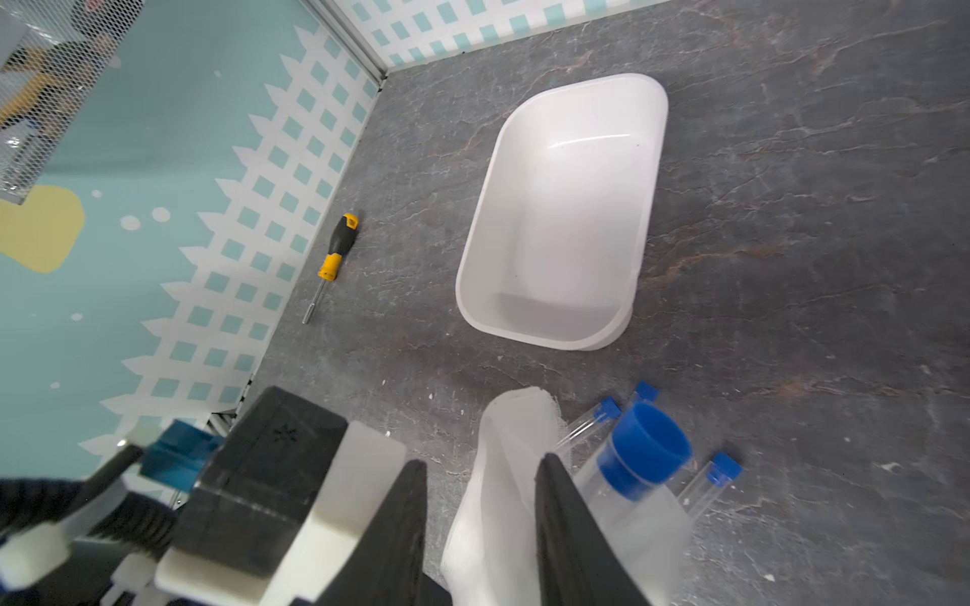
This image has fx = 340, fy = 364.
**Which is nearer to the fingertips of the gripper, the blue cap near (725, 468) or the white tray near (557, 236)? Answer in a sentence.**
In the comparison of the blue cap near (725, 468) and the white tray, the gripper's nearest is the blue cap.

